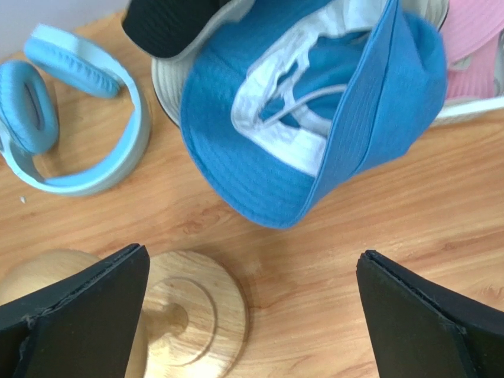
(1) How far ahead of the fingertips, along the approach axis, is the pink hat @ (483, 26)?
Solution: 11.6 in
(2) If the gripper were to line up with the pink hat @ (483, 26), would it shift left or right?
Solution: right
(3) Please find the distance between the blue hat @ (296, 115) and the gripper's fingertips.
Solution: 8.4 in
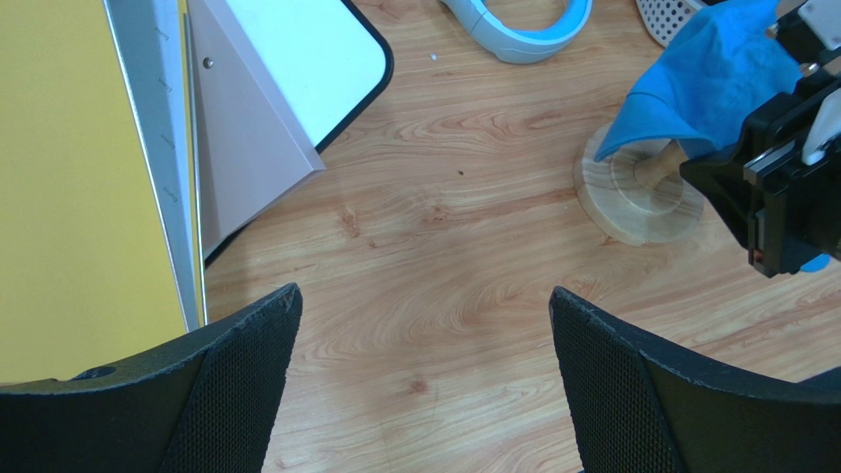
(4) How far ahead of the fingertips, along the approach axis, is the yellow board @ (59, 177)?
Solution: 4.8 in
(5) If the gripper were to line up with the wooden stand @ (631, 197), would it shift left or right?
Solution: right
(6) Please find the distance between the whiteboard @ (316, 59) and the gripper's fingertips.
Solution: 9.6 in
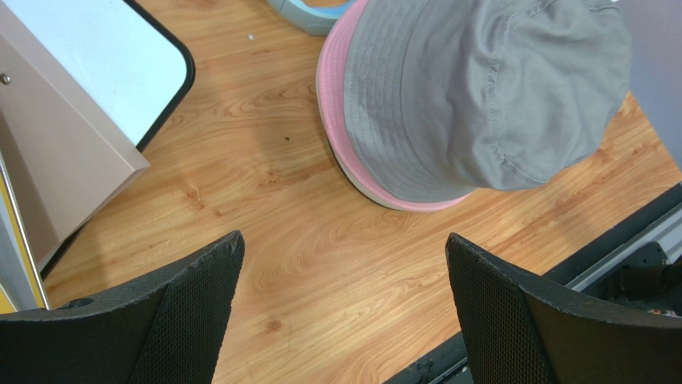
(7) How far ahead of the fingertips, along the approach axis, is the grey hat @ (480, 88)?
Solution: 4.5 in
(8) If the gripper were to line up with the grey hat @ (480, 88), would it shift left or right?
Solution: right
